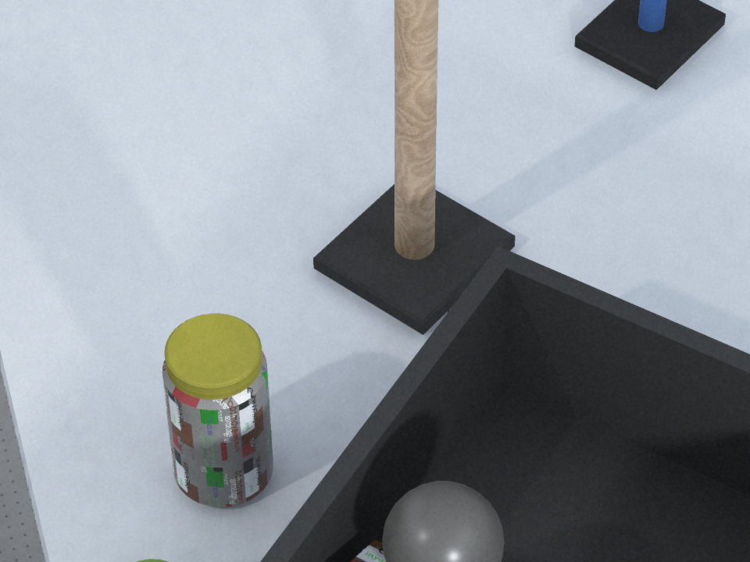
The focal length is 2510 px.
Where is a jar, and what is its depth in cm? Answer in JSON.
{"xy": [218, 410], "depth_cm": 153.4}
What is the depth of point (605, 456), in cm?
163.9
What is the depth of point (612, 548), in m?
1.59
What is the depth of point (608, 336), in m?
1.58
